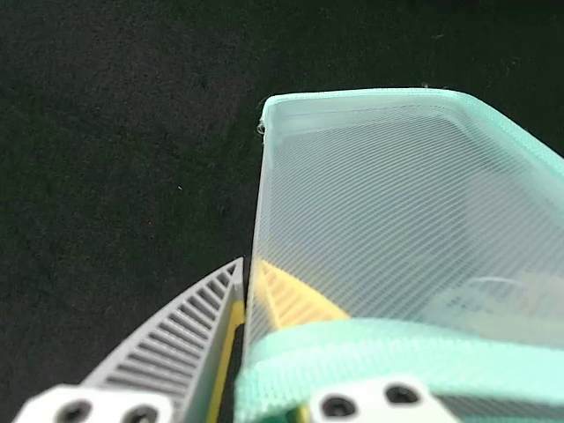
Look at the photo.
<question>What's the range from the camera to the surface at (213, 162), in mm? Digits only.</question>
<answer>223</answer>
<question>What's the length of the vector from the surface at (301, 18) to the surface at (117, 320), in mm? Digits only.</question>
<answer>196</answer>
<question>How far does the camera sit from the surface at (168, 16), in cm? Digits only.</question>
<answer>22.5</answer>
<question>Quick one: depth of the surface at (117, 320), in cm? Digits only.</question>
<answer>21.5</answer>
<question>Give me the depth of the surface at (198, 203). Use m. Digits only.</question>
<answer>0.221</answer>
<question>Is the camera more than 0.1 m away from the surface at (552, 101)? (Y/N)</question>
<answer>Y</answer>
